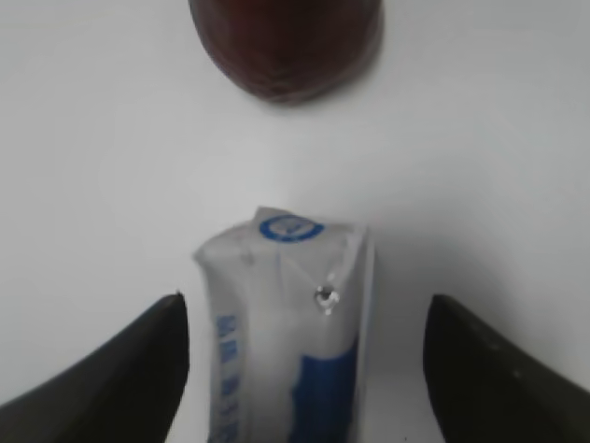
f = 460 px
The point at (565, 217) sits seventeen centimetres from the camera.
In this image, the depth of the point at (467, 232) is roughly seventeen centimetres.
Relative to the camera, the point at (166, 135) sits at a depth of nineteen centimetres.
